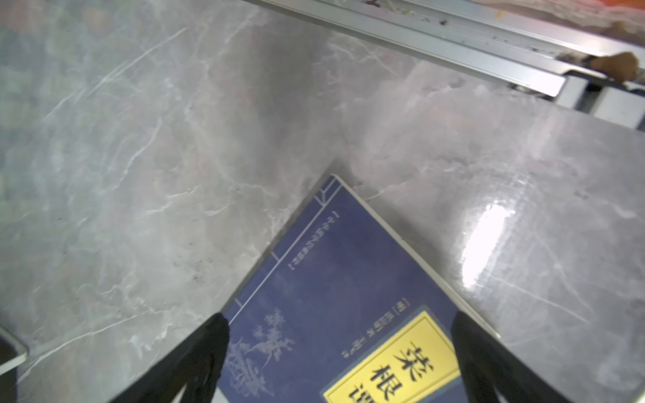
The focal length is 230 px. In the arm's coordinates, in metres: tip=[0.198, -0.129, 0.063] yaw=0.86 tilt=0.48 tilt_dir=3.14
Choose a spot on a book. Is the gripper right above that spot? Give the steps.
Book: at (341, 312)
Spot straight below the gripper: (356, 279)
Error right in the image ≈ -0.009 m
Error up in the image ≈ -0.021 m
Image right, in the arm's axes = (cos(yaw), sin(yaw)) = (cos(0.86), sin(0.86)) = (0.652, 0.758)
Image up, in the arm's axes = (-sin(yaw), cos(yaw)) = (-0.758, 0.652)
Move = error right * image right + error up * image up = -0.009 * (0.652, 0.758) + (-0.021) * (-0.758, 0.652) = (0.010, -0.021) m
Target = tip + move = (0.198, -0.129) + (0.010, -0.021) = (0.208, -0.150) m
Distance to move = sqrt(0.010^2 + (-0.021)^2) = 0.023 m
Lined up (within 0.02 m)? 0.023 >= 0.02, so no
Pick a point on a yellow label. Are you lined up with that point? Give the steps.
Yellow label: at (426, 361)
Spot straight below the gripper: (356, 279)
Error right in the image ≈ 0.036 m
Error up in the image ≈ -0.005 m
Image right, in the arm's axes = (cos(yaw), sin(yaw)) = (cos(0.86), sin(0.86)) = (0.652, 0.758)
Image up, in the arm's axes = (-sin(yaw), cos(yaw)) = (-0.758, 0.652)
Move = error right * image right + error up * image up = 0.036 * (0.652, 0.758) + (-0.005) * (-0.758, 0.652) = (0.027, 0.024) m
Target = tip + move = (0.198, -0.129) + (0.027, 0.024) = (0.225, -0.105) m
Distance to move = sqrt(0.027^2 + 0.024^2) = 0.036 m
Lined up (within 0.02 m)? 0.036 >= 0.02, so no
